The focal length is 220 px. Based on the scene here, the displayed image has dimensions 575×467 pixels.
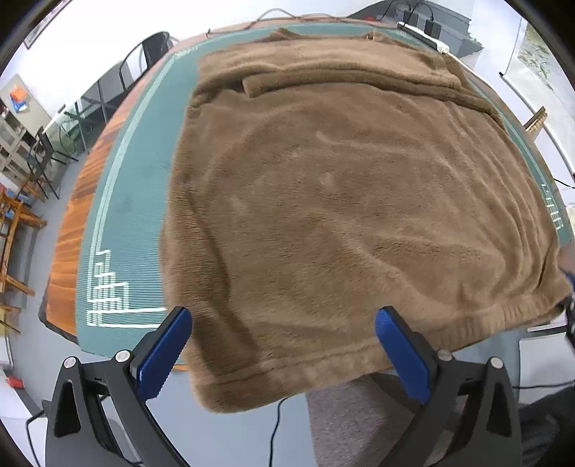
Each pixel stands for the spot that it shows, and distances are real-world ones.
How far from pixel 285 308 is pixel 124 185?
0.266 metres

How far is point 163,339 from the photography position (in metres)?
0.078

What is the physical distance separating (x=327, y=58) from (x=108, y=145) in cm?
40.5

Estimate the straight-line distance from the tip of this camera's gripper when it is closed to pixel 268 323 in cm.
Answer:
2.5

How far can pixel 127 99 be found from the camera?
358mm

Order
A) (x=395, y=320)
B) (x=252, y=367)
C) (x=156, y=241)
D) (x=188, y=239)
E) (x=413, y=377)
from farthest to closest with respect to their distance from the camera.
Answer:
(x=156, y=241)
(x=188, y=239)
(x=252, y=367)
(x=395, y=320)
(x=413, y=377)

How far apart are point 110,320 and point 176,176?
0.173 m

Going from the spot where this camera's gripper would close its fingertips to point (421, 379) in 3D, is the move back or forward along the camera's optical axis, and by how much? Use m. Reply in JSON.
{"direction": "back", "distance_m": 0.073}

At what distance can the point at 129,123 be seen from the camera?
29.7 cm

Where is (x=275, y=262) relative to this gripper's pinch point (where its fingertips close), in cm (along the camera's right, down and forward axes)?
(-0.5, -2.3, 3.1)

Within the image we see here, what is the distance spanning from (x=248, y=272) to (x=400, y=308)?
116 millimetres

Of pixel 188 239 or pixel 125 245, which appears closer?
pixel 188 239

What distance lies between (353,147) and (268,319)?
17.4cm

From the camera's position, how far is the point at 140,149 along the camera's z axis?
256 millimetres

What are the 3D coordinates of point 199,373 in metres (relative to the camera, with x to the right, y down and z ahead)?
(-0.058, 0.088, 0.126)

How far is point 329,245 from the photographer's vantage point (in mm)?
161

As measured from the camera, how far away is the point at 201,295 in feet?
0.486

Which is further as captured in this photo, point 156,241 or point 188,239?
point 156,241

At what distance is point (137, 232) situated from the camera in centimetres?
20.5

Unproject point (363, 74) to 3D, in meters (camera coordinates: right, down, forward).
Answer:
(0.109, -0.232, 0.218)

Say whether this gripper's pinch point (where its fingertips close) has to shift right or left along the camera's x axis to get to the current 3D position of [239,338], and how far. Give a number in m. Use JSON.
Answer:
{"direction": "left", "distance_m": 0.029}

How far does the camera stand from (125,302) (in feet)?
0.594

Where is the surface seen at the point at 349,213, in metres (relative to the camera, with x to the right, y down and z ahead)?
(0.052, -0.026, 0.169)

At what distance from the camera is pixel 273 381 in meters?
0.128

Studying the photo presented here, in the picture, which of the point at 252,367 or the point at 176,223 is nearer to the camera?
the point at 252,367

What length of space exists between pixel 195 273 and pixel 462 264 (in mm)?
216

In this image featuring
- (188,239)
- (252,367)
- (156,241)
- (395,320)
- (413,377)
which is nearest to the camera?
(413,377)
